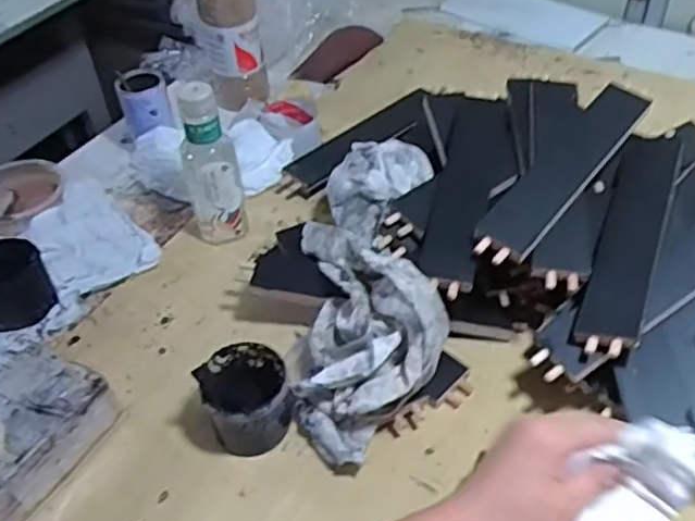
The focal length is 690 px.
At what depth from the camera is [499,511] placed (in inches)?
14.92

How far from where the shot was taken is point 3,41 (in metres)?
1.266

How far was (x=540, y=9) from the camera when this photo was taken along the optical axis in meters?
1.405

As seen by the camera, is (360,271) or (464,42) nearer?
(360,271)

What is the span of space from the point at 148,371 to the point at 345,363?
223 mm

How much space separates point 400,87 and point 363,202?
38.9 cm

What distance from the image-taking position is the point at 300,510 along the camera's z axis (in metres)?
0.621

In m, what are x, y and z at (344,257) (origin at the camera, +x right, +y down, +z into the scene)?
(-0.003, -0.004, 0.745)

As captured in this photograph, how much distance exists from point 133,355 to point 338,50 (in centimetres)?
68.9

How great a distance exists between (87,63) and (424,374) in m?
1.558

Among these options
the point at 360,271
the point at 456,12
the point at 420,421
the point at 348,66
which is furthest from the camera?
the point at 456,12

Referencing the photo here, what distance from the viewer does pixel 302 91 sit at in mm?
1104

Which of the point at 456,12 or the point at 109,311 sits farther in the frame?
the point at 456,12

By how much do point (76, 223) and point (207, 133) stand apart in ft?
0.795

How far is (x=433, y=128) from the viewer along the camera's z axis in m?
0.860

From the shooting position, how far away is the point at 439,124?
855 millimetres

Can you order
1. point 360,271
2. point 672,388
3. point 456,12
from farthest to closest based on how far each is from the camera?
point 456,12 > point 360,271 > point 672,388

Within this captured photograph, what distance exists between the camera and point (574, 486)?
395mm

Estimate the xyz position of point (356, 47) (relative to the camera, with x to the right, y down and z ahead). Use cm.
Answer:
(1.6, -37.3, 120.0)

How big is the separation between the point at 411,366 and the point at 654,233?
0.913ft

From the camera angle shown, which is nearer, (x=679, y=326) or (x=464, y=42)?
(x=679, y=326)

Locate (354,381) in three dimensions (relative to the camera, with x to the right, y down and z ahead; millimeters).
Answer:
(7, 110, 629)

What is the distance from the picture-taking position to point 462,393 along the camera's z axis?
27.42 inches
